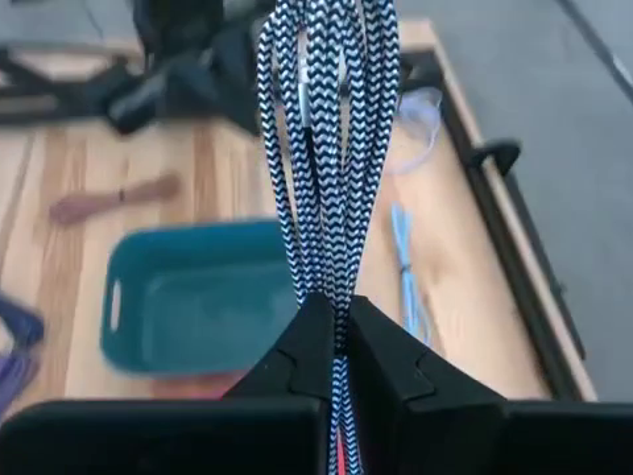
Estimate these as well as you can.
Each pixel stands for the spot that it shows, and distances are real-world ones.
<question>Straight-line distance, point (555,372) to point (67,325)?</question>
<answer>The distance is about 50.6cm.</answer>
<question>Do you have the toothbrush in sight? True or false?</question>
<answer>false</answer>
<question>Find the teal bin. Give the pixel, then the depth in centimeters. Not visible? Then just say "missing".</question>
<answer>(198,310), 45.8cm</answer>
